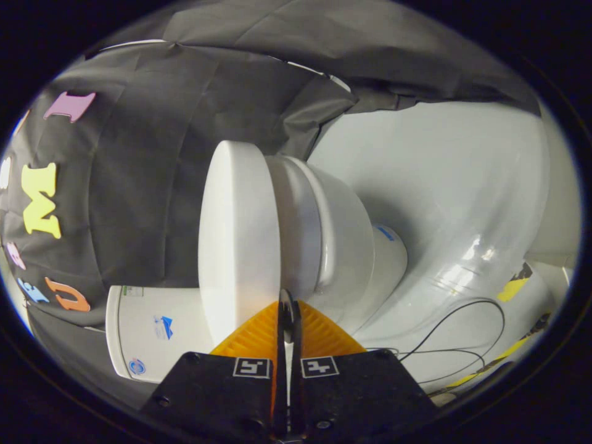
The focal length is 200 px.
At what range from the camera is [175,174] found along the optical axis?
74.4 cm

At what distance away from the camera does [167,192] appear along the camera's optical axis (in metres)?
0.762

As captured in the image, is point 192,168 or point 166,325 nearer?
point 166,325

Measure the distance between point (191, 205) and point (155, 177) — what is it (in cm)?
24.9

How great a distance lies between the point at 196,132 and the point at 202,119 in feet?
0.233

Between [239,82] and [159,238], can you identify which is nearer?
[239,82]

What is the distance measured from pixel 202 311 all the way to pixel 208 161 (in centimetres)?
70.7

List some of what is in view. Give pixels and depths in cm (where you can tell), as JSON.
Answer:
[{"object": "seat", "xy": [293, 228]}, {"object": "tank", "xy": [155, 333], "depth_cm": 32.4}, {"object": "toilet lid", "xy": [237, 240]}]

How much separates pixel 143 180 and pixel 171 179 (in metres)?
0.138

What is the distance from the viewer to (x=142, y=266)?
819 mm

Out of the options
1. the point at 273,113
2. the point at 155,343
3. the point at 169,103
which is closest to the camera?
the point at 155,343

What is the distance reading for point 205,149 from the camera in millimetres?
761

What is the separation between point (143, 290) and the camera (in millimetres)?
437

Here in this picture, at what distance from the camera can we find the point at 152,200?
2.392 feet

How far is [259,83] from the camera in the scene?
2.091 ft

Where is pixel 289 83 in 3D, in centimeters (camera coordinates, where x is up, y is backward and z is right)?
(72.3, -68.4, -2.2)

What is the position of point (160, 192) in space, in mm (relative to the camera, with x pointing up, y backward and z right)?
(160, -741, -614)

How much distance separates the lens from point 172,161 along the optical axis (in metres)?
0.704
